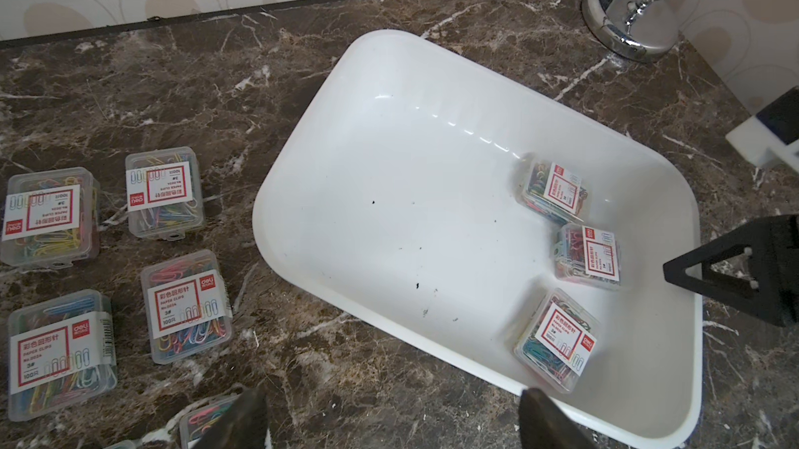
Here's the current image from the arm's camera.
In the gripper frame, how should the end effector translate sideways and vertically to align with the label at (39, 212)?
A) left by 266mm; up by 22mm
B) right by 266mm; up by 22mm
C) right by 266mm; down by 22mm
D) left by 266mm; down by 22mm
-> D
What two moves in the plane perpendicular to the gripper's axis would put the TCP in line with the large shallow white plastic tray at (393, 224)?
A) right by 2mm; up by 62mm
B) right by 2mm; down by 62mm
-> B
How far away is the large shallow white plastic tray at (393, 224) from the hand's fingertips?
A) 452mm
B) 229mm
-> B
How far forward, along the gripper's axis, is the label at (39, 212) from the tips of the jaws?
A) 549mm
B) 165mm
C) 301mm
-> B
